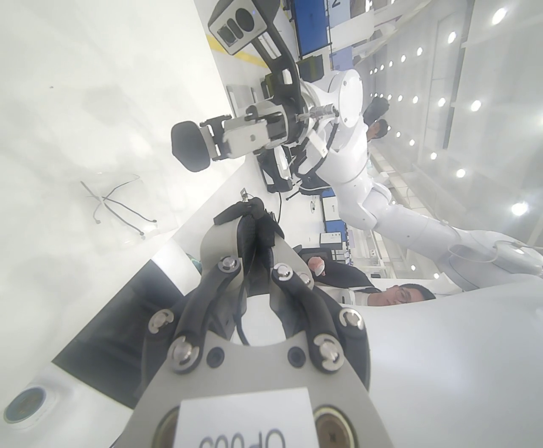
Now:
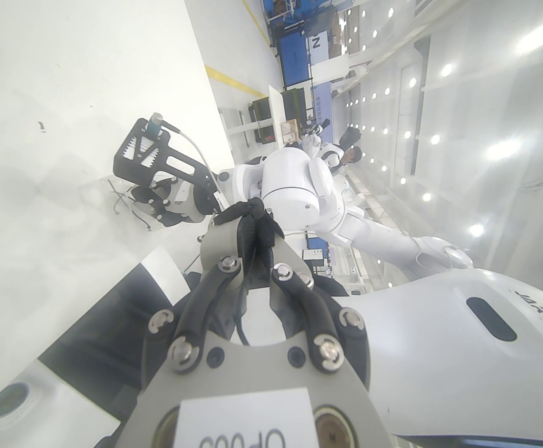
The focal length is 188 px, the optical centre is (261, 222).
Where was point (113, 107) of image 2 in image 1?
[85, 84]
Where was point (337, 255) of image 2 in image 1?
[357, 237]
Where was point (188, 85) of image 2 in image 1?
[186, 53]
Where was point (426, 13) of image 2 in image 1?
out of view
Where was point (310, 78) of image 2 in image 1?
[329, 43]
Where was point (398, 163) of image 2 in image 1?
[429, 136]
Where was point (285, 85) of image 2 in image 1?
[301, 54]
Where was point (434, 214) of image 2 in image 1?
[468, 193]
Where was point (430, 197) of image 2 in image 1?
[465, 172]
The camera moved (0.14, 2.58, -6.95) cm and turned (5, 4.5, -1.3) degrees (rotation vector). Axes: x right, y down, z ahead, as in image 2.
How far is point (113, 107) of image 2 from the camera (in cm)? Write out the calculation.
Match in image 1: (85, 84)
Lens distortion: small
Without the rotation = (85, 84) rotated by (-5, -4.5, 1.3) degrees = (71, 94)
Shift in x = 71 - 113 = -42 px
Pixels from centre = 71 - 261 = -190 px
Depth = (focal length · move right - pixels from centre · move ahead) / shift = (188 · 0.14 - (-190) · (-6.95)) / (-42) = (26.32 - 1320.5) / (-42) = -1294.18 / (-42) = 30.8 cm
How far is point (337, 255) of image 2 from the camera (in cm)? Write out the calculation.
Match in image 1: (357, 237)
Lens distortion: small
Without the rotation = (357, 237) rotated by (-5, -4.5, 1.3) degrees = (339, 255)
Shift in x = 339 - 337 = 2 px, too small to triangulate
Estimated depth ≈ 608.3 cm
